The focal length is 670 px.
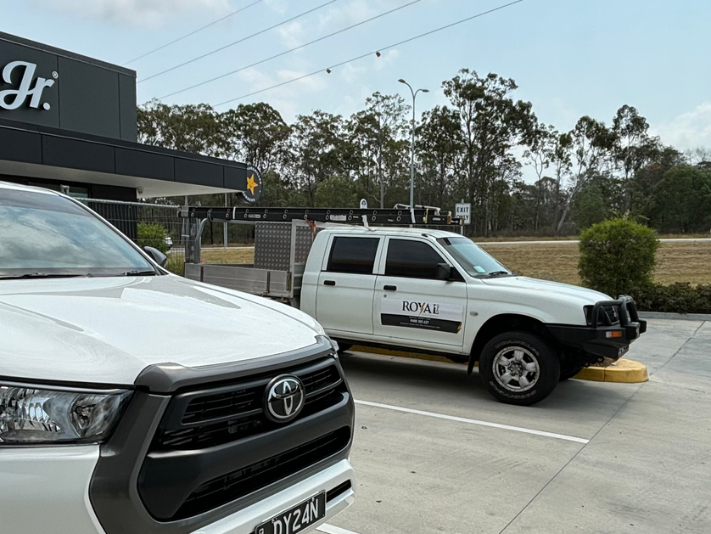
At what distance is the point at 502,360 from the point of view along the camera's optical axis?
7266 millimetres

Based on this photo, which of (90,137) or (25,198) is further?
(90,137)

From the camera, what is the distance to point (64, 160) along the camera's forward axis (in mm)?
11065

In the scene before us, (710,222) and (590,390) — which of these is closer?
(590,390)

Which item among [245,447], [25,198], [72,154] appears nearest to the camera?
[245,447]

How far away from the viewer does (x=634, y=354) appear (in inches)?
431

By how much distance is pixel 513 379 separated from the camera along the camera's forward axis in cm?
721

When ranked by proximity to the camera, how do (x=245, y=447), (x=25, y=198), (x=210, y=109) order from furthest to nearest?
(x=210, y=109)
(x=25, y=198)
(x=245, y=447)

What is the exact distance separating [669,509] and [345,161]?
68.2 m

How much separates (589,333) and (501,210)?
207 feet

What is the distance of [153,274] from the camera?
11.4ft

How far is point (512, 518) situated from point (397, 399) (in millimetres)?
3046

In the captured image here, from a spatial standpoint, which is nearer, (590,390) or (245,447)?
(245,447)

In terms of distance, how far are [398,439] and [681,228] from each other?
78412 millimetres

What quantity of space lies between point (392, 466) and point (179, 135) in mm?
63034

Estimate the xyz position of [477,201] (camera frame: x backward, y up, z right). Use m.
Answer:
(-65.25, 6.03, 11.10)

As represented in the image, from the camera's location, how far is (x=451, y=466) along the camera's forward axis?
515 centimetres

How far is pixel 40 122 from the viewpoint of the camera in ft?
45.1

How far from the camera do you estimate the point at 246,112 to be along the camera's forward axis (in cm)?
7048

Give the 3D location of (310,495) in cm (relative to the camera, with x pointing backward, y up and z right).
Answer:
(-251, -87, -18)

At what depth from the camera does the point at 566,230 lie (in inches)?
2938

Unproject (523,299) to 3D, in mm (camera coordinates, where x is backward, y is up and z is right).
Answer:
(-7135, -347, 1687)

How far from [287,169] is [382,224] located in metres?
66.1
